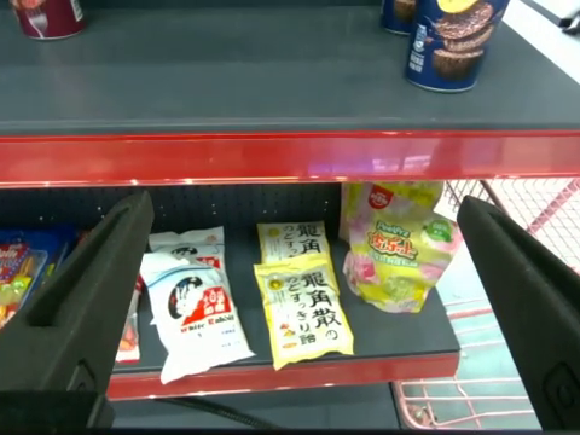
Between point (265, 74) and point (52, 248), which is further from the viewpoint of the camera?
point (52, 248)

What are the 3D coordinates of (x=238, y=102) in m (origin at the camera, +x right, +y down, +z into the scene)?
(-0.042, -0.094, 0.329)

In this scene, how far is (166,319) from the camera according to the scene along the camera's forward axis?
1.921 ft

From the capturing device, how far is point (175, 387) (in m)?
0.57

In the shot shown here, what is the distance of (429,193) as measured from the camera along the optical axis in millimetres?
583

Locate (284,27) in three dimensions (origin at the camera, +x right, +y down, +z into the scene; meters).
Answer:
(-0.007, -0.217, 0.461)

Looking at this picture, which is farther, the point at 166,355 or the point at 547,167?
the point at 166,355

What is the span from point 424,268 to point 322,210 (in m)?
0.23

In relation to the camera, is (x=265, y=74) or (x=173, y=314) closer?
(x=265, y=74)

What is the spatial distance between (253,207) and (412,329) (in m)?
0.34

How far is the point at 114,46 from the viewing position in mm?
415

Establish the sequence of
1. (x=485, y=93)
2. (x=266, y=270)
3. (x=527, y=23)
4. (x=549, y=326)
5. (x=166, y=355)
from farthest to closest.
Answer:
(x=527, y=23) > (x=266, y=270) > (x=166, y=355) > (x=485, y=93) > (x=549, y=326)

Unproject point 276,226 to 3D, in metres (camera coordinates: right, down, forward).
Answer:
(-0.026, 0.017, 0.737)

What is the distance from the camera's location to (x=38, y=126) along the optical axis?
0.29m

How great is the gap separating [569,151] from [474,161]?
7.9cm

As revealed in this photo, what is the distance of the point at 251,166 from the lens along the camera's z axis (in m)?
0.31

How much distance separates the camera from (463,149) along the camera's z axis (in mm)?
319

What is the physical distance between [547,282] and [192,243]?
0.65 m

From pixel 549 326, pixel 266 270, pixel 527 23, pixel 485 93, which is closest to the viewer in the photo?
pixel 549 326

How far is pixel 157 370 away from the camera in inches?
21.91

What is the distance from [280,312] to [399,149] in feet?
1.22

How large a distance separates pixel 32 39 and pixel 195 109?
0.26 m

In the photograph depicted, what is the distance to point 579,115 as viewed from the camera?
334 mm
